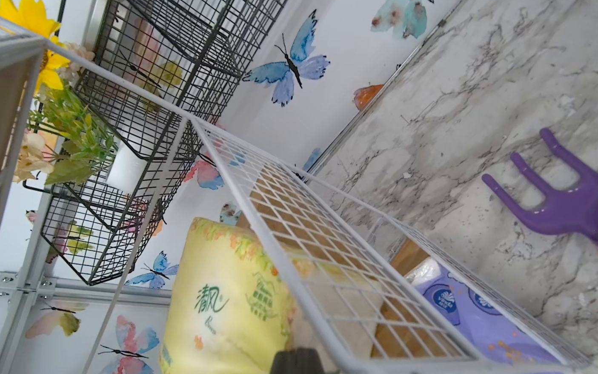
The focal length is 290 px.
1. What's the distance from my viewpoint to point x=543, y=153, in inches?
12.6
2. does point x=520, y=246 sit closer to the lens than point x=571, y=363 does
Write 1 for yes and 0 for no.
0
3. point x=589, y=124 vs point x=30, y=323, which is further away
point x=30, y=323
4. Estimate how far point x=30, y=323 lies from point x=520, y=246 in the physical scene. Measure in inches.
32.5
